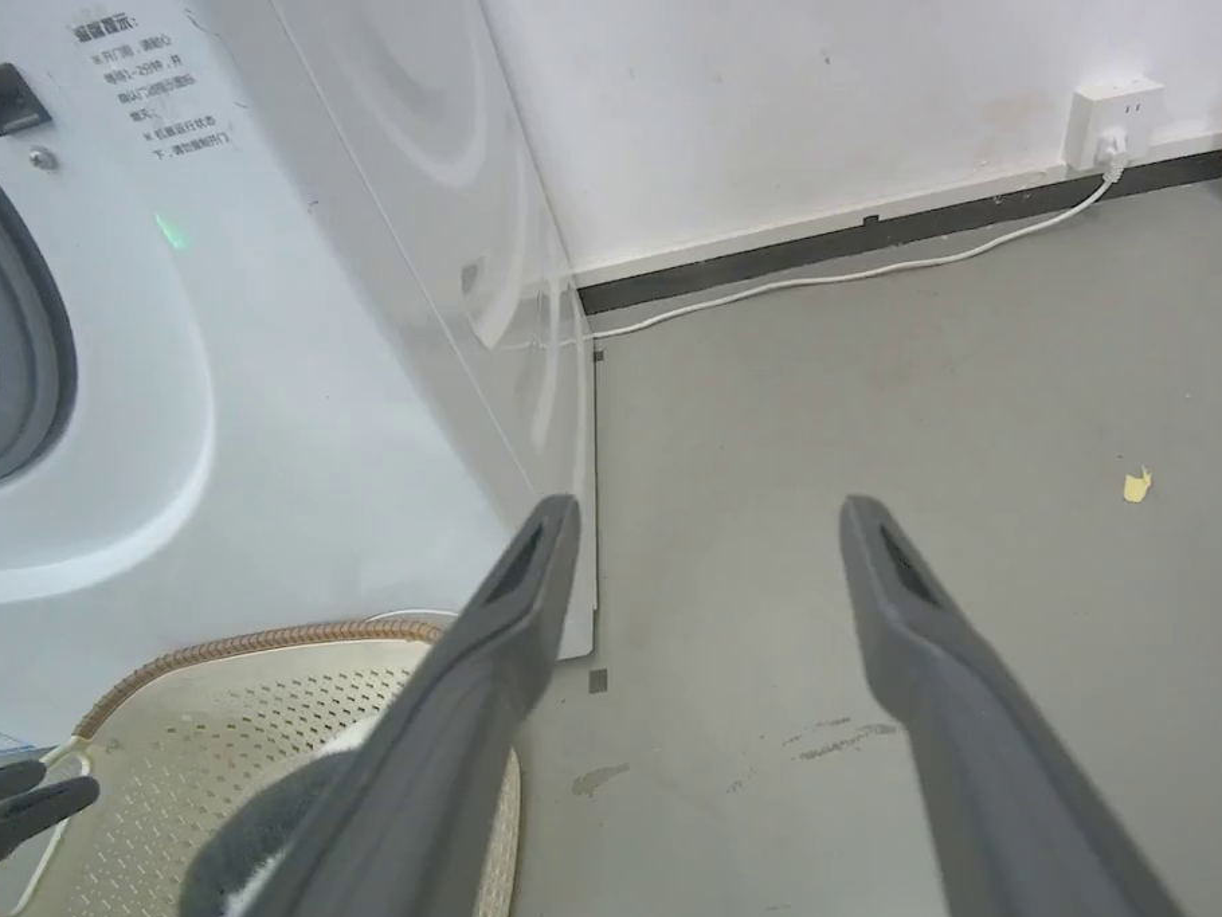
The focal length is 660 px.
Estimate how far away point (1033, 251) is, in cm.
83.8
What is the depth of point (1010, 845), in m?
0.06
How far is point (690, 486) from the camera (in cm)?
68.9
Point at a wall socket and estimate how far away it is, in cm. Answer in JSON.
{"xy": [1115, 105], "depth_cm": 75.8}
